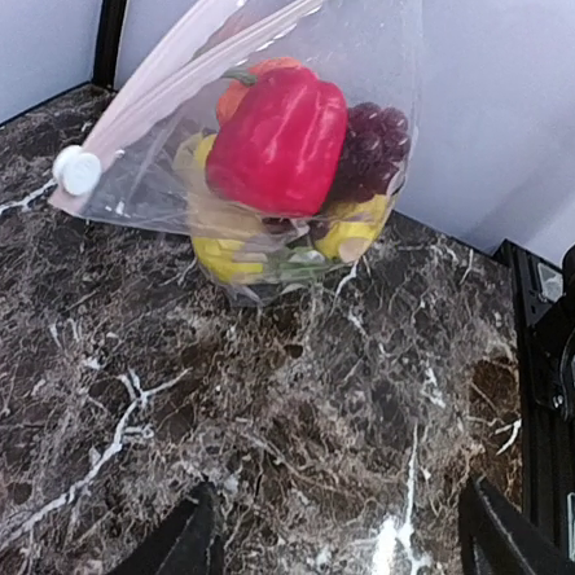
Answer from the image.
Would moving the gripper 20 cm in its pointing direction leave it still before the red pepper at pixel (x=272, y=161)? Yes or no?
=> no
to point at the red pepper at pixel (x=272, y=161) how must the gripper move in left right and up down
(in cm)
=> 3.5 cm to the left, 4.4 cm up
